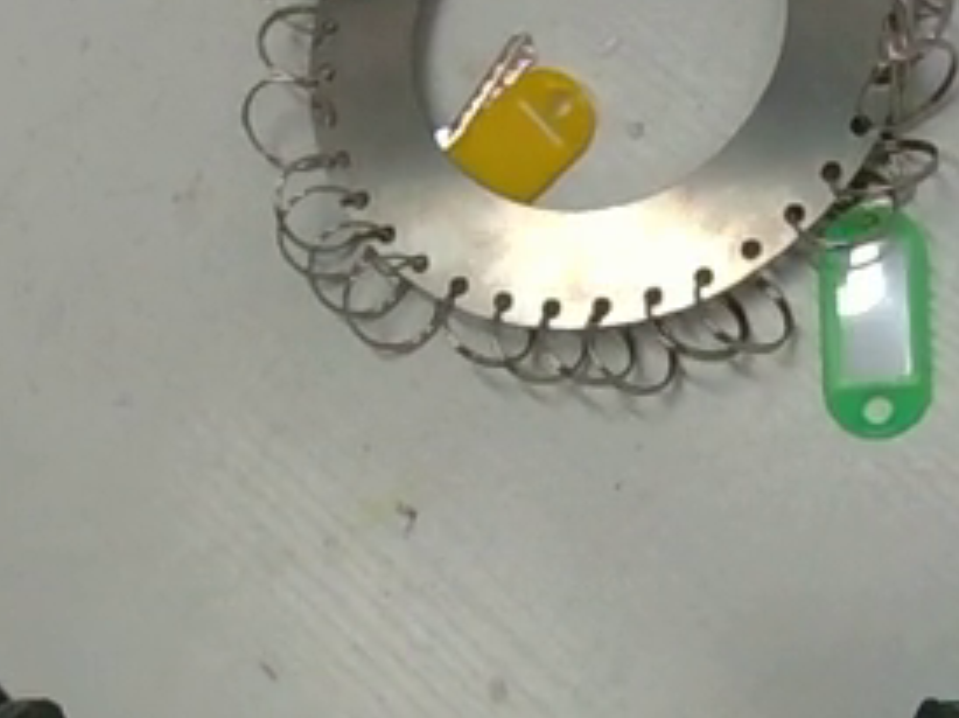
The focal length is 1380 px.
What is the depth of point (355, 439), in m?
0.325
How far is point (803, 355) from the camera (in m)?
0.295
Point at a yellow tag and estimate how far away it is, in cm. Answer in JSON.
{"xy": [530, 127], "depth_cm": 31.3}
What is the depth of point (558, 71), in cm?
31.1
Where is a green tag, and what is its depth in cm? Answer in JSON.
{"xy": [873, 267], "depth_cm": 28.9}
